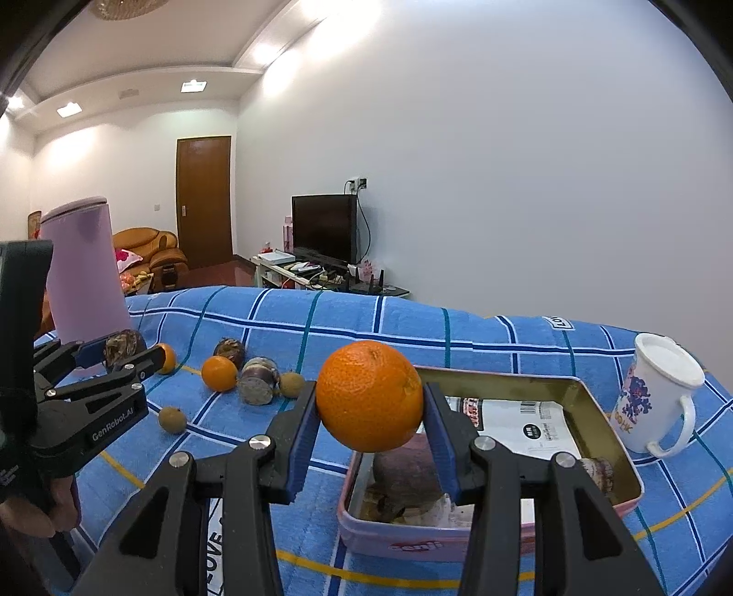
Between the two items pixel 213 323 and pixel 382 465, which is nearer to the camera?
pixel 382 465

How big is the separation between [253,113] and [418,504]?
420.5 centimetres

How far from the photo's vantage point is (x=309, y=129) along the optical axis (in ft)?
6.571

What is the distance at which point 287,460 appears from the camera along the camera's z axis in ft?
0.227

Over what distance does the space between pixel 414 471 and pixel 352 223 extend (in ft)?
5.453

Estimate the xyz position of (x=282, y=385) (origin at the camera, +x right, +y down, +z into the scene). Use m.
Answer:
(-0.083, 0.067, 0.256)

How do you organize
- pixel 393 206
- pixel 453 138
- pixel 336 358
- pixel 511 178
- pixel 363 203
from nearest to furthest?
pixel 336 358, pixel 511 178, pixel 453 138, pixel 393 206, pixel 363 203

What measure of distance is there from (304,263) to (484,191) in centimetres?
140.7

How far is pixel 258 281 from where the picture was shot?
2.504 metres

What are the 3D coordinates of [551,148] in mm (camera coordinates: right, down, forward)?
(764, -700, 836)

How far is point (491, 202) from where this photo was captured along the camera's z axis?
3.721 feet

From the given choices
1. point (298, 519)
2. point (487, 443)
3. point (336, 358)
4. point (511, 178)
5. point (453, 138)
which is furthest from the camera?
point (453, 138)

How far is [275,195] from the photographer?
2670 millimetres

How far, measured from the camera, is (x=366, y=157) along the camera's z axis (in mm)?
1623

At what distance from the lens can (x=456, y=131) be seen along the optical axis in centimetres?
113.8

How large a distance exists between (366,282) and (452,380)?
4.527 ft

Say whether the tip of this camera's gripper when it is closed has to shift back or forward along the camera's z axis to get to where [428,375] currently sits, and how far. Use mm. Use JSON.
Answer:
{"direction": "forward", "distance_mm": 116}

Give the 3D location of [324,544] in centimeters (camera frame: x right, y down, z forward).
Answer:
(-2.7, 14.1, 12.9)

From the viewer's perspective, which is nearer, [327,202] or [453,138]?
[453,138]

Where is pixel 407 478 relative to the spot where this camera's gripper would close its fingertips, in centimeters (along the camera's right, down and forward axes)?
(2.1, 5.8, 1.4)

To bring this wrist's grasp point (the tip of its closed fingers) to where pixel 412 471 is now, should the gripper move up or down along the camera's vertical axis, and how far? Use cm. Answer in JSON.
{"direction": "down", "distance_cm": 5.3}

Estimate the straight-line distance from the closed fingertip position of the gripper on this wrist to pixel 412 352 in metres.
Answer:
0.169

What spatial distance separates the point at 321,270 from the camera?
6.105ft

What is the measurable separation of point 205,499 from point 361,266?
169.8cm

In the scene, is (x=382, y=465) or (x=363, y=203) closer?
(x=382, y=465)

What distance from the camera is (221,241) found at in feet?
12.741

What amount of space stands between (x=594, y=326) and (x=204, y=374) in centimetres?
47.6
